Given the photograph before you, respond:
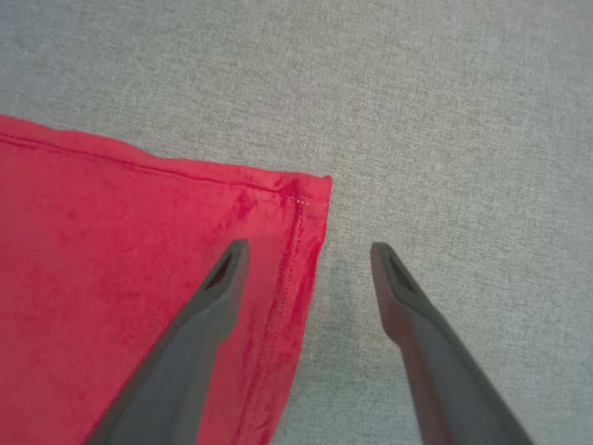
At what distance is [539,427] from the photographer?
6.16 inches

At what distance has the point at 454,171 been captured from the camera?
0.530 ft

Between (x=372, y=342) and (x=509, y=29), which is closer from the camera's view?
(x=372, y=342)

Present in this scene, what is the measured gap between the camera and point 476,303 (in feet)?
0.513

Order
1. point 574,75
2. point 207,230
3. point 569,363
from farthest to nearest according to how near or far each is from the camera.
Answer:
1. point 574,75
2. point 569,363
3. point 207,230

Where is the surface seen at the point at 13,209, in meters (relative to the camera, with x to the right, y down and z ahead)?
(-0.130, -0.006, 0.134)

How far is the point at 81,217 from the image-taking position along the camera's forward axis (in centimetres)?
13.6

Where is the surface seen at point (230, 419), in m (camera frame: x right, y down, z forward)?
(-0.030, 0.089, 0.136)

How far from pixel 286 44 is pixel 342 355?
16.1cm

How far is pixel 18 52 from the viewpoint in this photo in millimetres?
141

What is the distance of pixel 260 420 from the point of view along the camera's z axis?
138mm

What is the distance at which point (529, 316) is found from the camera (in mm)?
160

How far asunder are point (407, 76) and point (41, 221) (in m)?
0.197

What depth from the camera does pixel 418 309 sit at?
7.6cm

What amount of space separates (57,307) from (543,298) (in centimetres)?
24.5

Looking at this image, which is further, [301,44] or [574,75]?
[574,75]

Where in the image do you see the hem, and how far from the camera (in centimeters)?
(300, 198), 14.6 centimeters

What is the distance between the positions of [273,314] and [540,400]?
0.153 m
